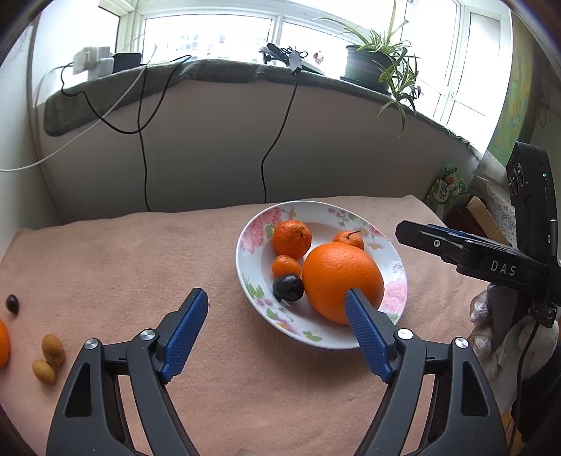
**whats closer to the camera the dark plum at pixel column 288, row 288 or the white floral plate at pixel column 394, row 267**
the dark plum

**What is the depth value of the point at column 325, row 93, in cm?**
roughly 35 cm

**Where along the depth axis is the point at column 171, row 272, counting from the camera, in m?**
roughly 0.20 m

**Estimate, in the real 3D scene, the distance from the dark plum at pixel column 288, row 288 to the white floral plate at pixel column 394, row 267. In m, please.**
roughly 0.13 m

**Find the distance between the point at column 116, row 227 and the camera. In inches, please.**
roughly 9 in

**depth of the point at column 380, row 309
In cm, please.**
roughly 18 cm

